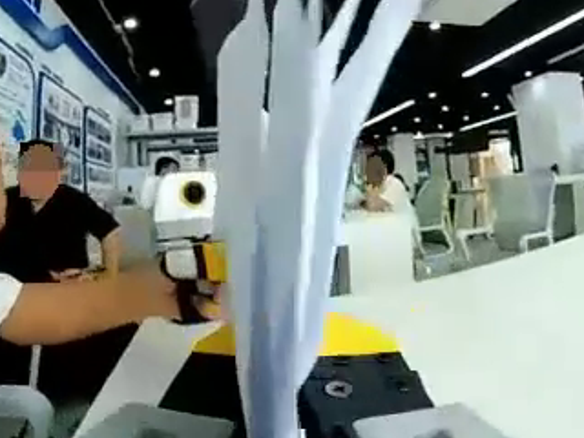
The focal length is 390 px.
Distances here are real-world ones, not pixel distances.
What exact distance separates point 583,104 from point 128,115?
26.054ft

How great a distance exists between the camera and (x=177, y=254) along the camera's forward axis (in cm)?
29.9

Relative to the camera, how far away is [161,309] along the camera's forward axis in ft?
1.374

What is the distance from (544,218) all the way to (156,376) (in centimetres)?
229.2

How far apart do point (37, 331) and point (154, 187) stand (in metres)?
0.299

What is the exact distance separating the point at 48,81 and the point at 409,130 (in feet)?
15.915

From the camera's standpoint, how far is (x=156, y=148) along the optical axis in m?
5.390

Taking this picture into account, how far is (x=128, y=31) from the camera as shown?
3853 mm

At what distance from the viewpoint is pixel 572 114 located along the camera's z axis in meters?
5.402

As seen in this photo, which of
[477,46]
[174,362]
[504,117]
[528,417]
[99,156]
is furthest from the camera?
[504,117]

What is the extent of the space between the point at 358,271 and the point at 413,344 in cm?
171.1

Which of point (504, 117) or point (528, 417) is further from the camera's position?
point (504, 117)

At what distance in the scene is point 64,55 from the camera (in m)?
2.681

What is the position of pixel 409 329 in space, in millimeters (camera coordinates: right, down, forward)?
(152, 150, 477)

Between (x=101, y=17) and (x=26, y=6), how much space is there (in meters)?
1.820

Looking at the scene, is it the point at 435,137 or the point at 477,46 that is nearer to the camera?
the point at 477,46

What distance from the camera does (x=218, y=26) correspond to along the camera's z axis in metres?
0.986

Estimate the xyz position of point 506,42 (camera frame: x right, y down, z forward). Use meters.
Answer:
(3.085, -2.358, 4.403)

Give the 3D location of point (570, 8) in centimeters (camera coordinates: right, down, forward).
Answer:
(346.1, -236.7, 323.6)

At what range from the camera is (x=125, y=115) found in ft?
16.212

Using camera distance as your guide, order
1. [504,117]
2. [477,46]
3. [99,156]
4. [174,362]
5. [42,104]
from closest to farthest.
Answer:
[174,362]
[42,104]
[99,156]
[477,46]
[504,117]

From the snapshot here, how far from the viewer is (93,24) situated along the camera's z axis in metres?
3.329

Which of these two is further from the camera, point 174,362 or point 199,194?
point 174,362
